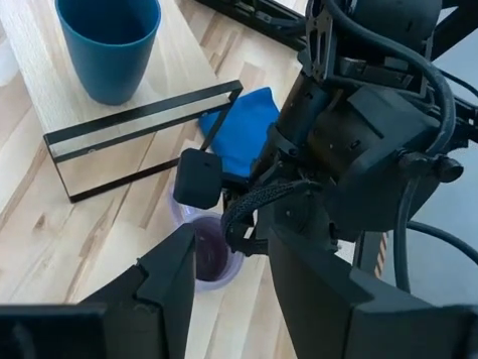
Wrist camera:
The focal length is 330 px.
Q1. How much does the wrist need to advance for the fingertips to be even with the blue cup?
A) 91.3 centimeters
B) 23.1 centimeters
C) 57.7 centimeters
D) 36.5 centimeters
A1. B)

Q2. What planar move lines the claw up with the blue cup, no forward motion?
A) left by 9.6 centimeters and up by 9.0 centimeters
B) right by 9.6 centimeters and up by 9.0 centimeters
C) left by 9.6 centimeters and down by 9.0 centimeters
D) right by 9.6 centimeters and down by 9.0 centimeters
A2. A)

